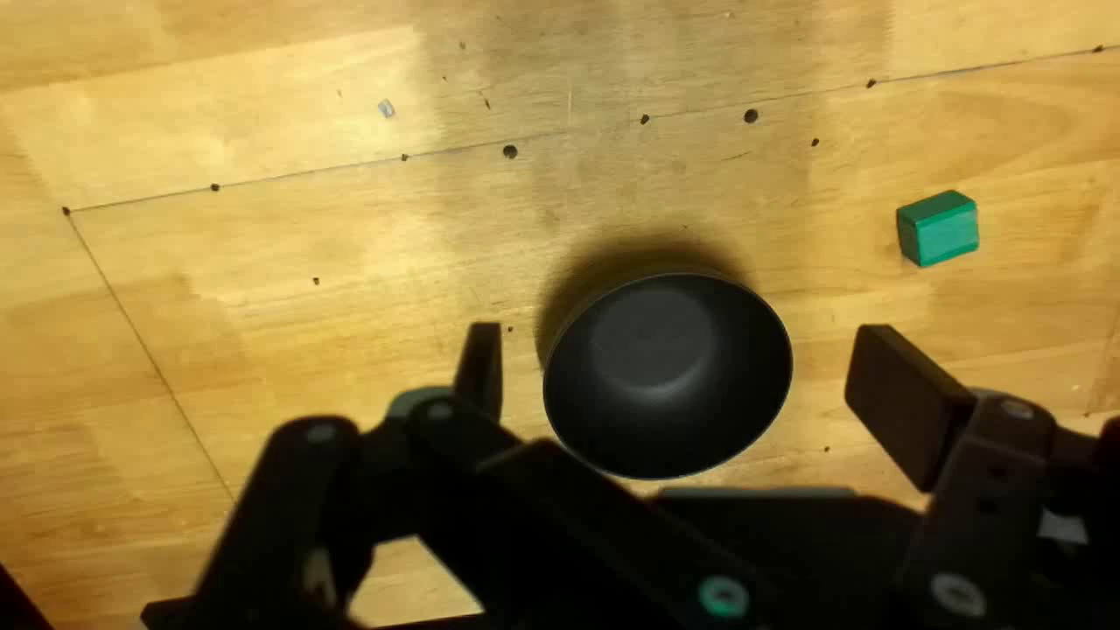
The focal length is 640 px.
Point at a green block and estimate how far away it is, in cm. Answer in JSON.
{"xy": [937, 228], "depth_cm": 42.6}
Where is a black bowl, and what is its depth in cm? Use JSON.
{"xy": [666, 376], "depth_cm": 49.9}
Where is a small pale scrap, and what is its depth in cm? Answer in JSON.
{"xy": [386, 108], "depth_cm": 40.5}
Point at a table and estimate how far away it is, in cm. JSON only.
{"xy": [289, 367], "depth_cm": 48.4}
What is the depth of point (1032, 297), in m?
0.47
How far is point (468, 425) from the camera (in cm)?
11.0
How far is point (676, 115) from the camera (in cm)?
41.1
